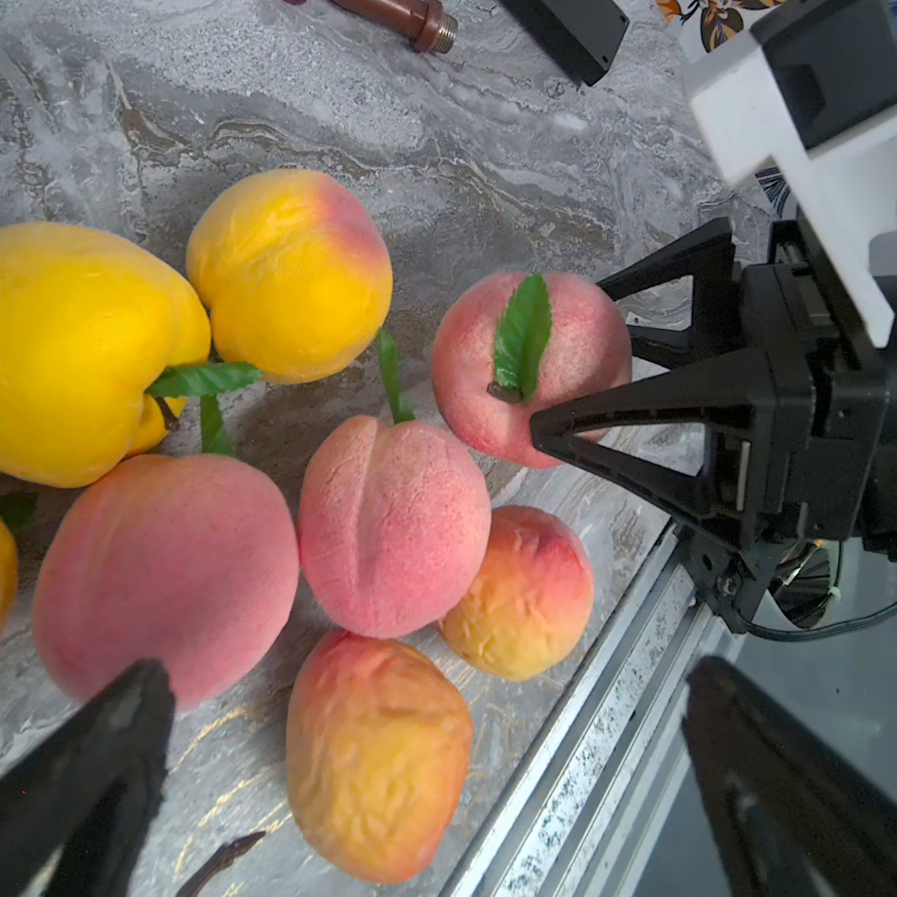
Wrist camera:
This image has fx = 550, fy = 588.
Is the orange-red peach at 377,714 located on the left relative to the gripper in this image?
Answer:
yes
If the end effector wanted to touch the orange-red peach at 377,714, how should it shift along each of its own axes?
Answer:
left: 19 millimeters, down: 92 millimeters, forward: 56 millimeters
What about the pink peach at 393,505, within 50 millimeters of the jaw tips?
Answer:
no
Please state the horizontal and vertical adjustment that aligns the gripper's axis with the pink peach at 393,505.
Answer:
left: 13 millimeters, down: 32 millimeters
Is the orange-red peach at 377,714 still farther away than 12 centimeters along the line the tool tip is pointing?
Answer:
no
